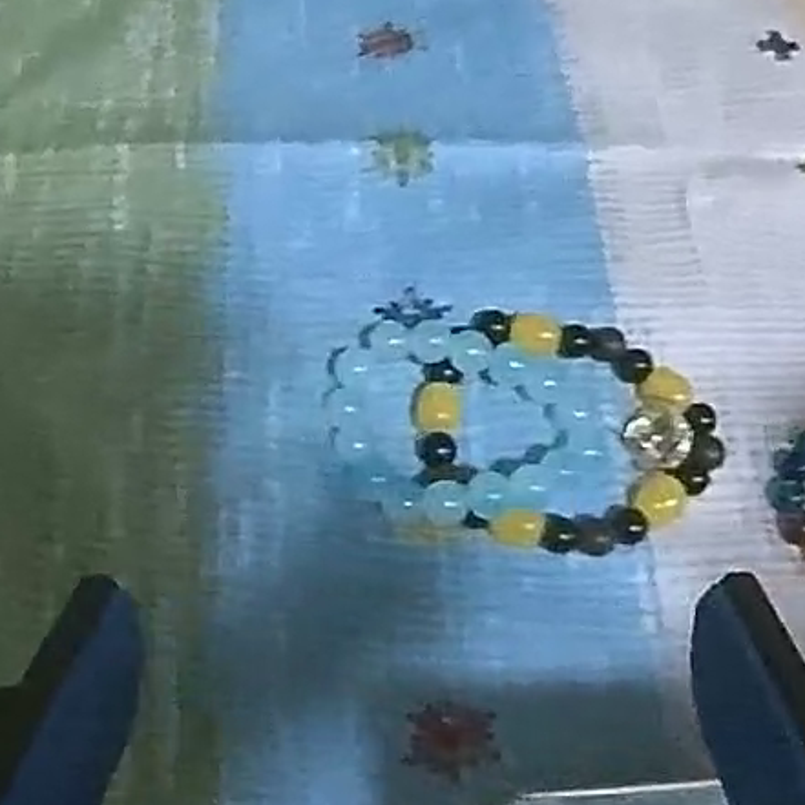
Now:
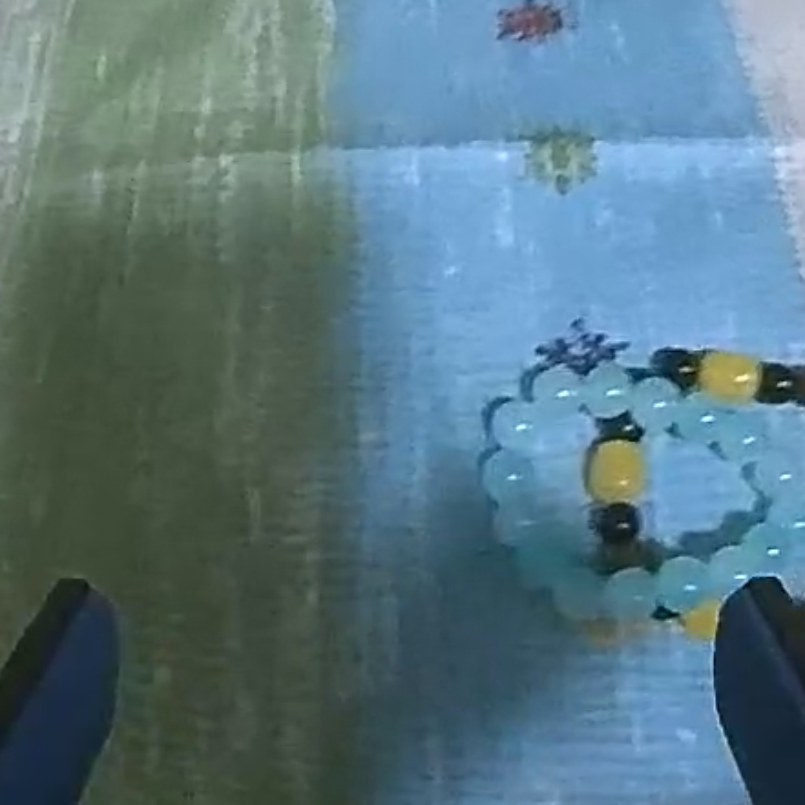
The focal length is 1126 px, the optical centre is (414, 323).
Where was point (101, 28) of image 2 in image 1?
[19, 34]
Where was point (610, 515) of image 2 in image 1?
[431, 442]
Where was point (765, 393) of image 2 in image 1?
[565, 348]
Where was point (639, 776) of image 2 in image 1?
[452, 653]
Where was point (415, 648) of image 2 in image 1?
[265, 542]
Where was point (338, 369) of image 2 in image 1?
[208, 319]
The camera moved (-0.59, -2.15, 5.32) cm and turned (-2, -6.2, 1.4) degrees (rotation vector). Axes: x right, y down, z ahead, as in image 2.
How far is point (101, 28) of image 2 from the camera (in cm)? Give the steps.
Match in image 1: (19, 34)
Lens distortion: too large to triangulate
Depth by eye ≈ 31.3 cm
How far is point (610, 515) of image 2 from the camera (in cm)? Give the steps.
Match in image 1: (431, 442)
Lens distortion: small
Without the rotation = (431, 442) rotated by (2, 6.2, -1.4) degrees = (556, 401)
Disparity in y = 401 - 515 = -114 px
Pixels from centre = 401 - 323 = 78 px
Depth = (focal length · move down - pixels from centre · move ahead) / disparity = (1126 · (-2.15) - 78 · 5.32) / (-114) = (-2420.9 - 414.96) / (-114) = -2835.86 / (-114) = 24.9 cm
